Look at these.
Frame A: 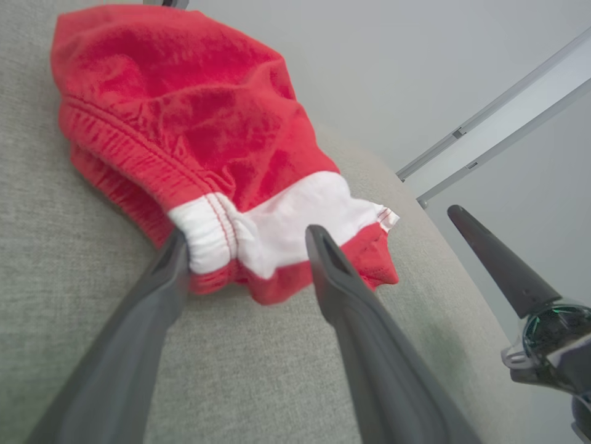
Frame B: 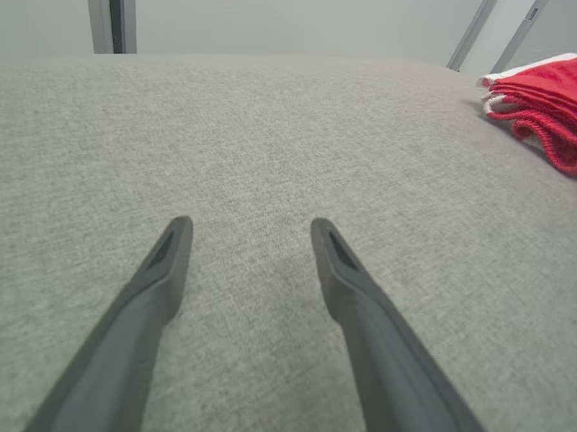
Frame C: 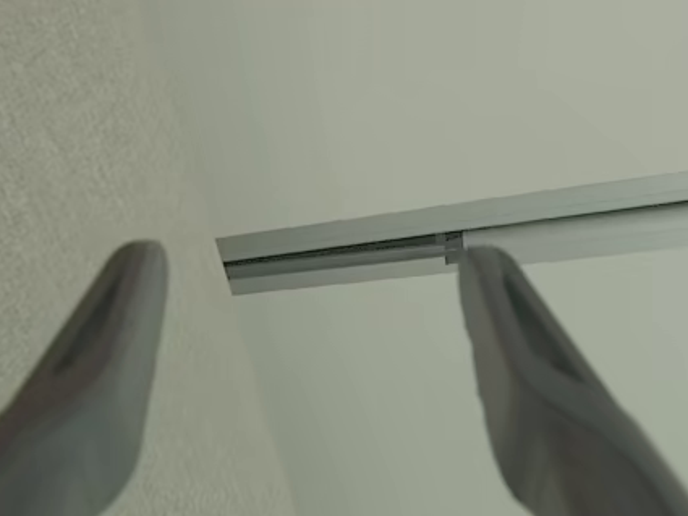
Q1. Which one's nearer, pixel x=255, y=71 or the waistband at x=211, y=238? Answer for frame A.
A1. The waistband at x=211, y=238

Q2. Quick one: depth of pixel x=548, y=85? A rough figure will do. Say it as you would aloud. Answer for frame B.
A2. Ten inches

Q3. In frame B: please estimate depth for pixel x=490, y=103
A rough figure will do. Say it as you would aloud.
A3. Eleven inches

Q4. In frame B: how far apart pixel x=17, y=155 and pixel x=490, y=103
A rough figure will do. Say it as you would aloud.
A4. Fourteen inches

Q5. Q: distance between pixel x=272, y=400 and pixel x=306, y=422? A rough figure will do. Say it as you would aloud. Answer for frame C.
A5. Two inches

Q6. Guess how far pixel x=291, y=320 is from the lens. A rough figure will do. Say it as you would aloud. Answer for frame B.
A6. Four inches

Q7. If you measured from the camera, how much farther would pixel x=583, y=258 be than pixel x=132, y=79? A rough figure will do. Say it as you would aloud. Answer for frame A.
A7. Thirty inches

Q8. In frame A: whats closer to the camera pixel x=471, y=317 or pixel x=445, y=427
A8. Pixel x=445, y=427

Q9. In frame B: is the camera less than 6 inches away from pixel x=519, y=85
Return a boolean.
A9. False

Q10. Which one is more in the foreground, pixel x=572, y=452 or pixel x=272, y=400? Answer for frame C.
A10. Pixel x=572, y=452

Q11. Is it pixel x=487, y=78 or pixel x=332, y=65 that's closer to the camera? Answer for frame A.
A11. Pixel x=332, y=65

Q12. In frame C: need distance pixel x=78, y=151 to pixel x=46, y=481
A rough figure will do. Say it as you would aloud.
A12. Nine inches

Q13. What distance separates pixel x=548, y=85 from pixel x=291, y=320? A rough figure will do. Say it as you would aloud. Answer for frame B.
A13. Twelve inches

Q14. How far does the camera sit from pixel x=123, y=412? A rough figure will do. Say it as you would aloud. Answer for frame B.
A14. Two inches

